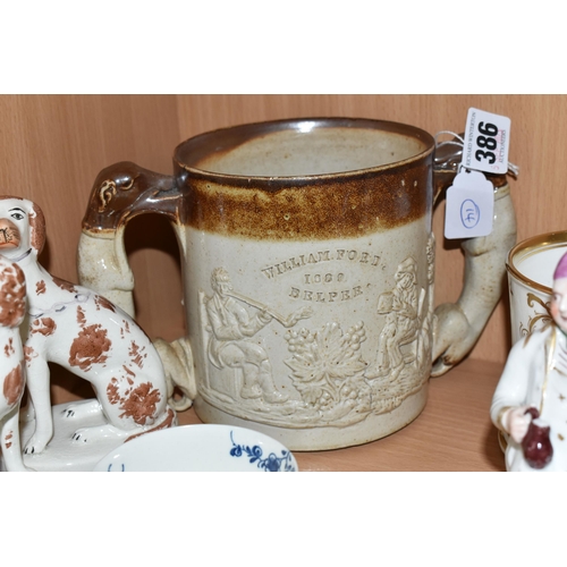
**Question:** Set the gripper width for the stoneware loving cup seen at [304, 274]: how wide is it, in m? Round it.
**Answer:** 0.23

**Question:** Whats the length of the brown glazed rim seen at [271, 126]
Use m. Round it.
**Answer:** 0.16

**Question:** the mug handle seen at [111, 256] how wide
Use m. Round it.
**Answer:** 0.06

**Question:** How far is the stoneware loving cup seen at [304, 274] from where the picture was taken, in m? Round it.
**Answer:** 0.78

